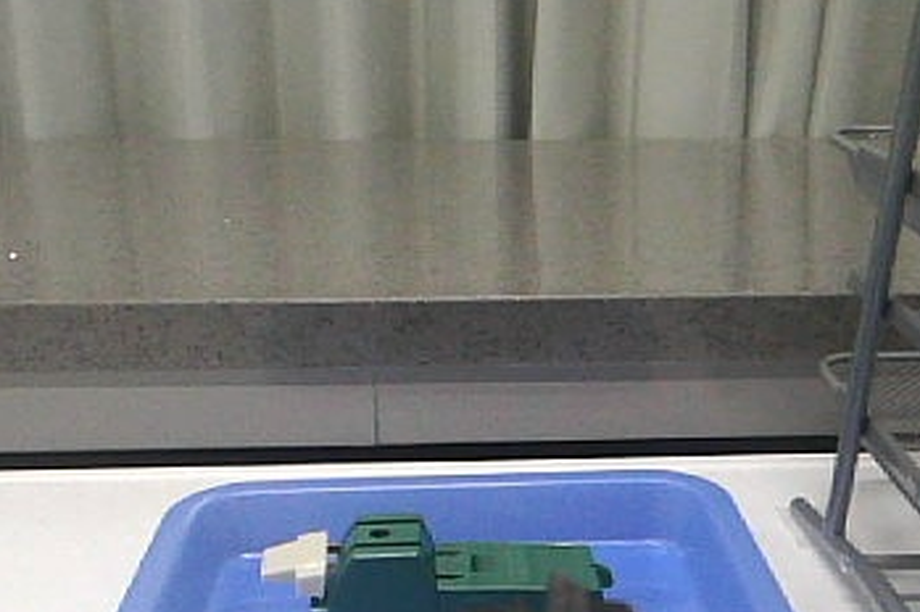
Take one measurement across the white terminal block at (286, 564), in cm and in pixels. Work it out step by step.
Physical span ≈ 2.8 cm
Endpoints: (262, 564), (328, 564)
Span in pixels = 328 - 262 = 66 px
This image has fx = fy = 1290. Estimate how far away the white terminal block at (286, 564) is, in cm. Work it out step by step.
Depth = focal length · physical span / span in pixels = 1290 · 2.8 / 66 = 54.7 cm
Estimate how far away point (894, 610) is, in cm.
52.2
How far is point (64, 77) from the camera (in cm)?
127.5
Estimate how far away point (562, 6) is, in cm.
129.8
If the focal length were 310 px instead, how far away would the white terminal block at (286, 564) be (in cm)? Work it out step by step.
Depth = focal length · physical span / span in pixels = 310 · 2.8 / 66 = 13.2 cm
